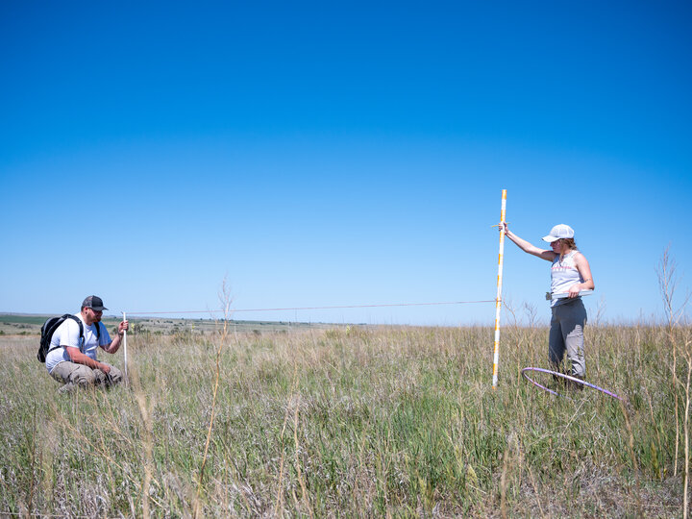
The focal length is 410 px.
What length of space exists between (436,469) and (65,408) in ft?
13.6

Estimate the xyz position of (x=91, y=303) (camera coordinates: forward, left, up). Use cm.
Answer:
(569, 351, -60)

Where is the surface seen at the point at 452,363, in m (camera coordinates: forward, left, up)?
(5.85, -1.51, -1.48)

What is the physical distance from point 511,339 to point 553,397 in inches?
137

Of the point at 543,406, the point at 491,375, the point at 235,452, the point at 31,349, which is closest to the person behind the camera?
the point at 235,452

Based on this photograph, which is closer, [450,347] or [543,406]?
[543,406]

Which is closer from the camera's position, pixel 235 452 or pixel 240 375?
pixel 235 452

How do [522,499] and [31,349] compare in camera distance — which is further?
[31,349]

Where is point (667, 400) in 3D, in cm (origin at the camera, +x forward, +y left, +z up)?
(368, -287, -126)

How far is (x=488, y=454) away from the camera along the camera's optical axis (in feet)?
9.66

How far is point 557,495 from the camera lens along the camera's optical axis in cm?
244

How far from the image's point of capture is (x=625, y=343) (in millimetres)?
6105

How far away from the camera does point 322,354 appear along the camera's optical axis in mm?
7344

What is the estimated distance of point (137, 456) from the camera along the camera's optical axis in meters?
2.86

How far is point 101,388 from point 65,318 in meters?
1.12

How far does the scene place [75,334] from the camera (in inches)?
222

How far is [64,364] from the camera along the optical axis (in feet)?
18.6

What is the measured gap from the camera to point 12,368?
316 inches

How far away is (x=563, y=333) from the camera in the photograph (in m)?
4.58

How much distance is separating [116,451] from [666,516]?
3.71 metres

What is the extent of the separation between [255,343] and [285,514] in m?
8.63

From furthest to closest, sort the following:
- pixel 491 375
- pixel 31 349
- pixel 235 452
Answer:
pixel 31 349
pixel 491 375
pixel 235 452

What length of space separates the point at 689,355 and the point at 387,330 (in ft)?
32.9
